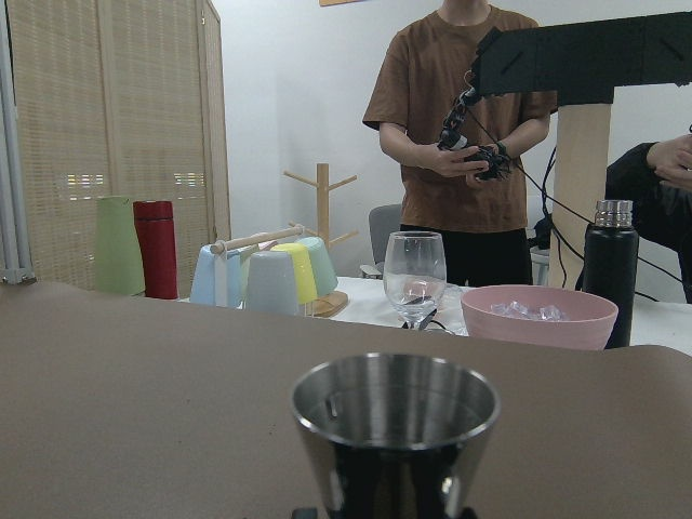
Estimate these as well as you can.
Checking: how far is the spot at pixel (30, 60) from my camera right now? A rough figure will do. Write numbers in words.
One hundred twenty-three centimetres
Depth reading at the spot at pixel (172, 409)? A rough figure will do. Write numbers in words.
Thirty-six centimetres
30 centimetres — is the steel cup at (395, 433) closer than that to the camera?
Yep
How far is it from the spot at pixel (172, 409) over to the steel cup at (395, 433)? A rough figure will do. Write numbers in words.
Twenty-seven centimetres
